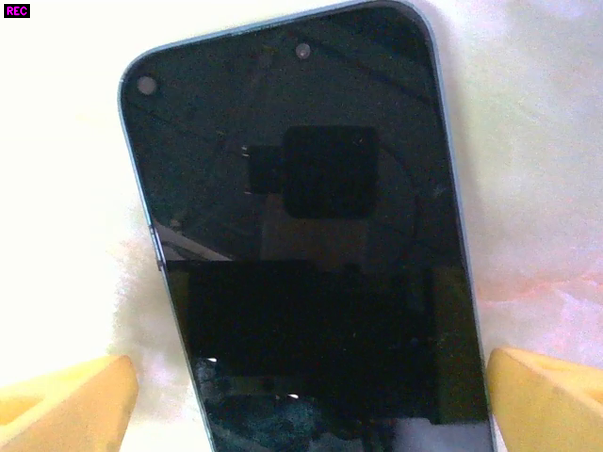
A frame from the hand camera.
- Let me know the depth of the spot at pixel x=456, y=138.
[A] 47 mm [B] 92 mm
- [B] 92 mm
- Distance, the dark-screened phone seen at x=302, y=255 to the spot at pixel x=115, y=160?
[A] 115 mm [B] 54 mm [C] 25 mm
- [B] 54 mm
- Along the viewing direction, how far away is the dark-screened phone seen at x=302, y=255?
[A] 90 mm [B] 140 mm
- [A] 90 mm
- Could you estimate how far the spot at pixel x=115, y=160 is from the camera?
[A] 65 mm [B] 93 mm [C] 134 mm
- [B] 93 mm
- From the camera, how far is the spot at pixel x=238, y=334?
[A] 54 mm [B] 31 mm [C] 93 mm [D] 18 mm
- [C] 93 mm
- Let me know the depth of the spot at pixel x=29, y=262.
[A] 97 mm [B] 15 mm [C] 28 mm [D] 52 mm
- [A] 97 mm
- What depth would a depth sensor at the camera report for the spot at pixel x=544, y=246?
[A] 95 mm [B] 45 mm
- [A] 95 mm
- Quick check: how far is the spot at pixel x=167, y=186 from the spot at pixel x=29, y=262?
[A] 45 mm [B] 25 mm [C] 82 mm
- [A] 45 mm
